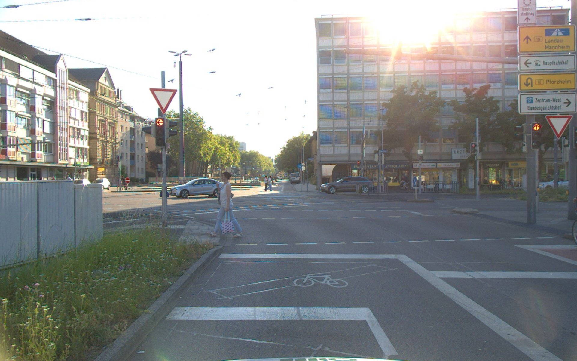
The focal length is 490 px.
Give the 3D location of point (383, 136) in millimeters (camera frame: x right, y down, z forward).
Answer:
(10284, -4501, 55315)

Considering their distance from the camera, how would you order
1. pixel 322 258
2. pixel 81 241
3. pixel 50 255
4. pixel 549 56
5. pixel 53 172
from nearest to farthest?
1. pixel 50 255
2. pixel 81 241
3. pixel 322 258
4. pixel 549 56
5. pixel 53 172

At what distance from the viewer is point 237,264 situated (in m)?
8.42

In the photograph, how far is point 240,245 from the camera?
1068cm

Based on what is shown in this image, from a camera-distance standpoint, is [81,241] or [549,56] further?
[549,56]

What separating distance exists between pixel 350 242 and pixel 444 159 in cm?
4692

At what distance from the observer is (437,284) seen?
6.94m

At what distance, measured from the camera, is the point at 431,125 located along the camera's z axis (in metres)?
51.0

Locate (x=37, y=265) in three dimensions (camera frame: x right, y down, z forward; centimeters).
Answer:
(-311, 101, 590)

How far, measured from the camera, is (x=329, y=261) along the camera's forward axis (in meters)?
8.72

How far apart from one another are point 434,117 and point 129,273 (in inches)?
2179

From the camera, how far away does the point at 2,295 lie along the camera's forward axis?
17.9 ft

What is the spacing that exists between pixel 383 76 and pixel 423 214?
4118 cm

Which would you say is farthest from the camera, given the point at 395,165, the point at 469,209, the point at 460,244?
the point at 395,165

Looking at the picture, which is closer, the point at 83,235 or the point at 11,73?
the point at 83,235

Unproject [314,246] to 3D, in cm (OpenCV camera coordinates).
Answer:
(46, 146, 1081)

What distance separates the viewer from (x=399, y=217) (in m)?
17.9

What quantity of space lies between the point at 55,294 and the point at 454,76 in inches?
2258

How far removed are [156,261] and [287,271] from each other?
2.22 meters

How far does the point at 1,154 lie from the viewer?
59.0 meters

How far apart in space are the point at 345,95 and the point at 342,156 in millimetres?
7058

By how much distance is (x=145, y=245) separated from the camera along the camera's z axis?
7.86 m

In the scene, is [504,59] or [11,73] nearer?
[504,59]
